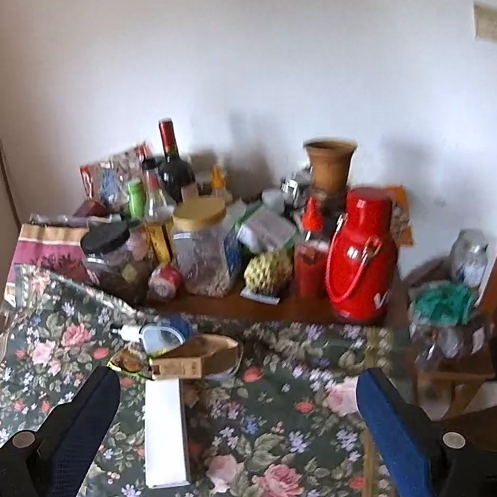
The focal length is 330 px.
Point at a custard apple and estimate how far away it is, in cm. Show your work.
Pixel: (270, 271)
Opposite edges: (263, 253), (274, 295)
Apparent span = √((274 - 263)² + (295 - 253)²) = 43 px
Physical span ≈ 7.3 cm
Distance from the camera = focal length × physical span / apparent span = 330 × 7.3 / 43 = 56.0 cm
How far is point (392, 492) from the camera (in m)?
0.28
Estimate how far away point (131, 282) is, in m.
0.59
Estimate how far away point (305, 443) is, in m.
0.35
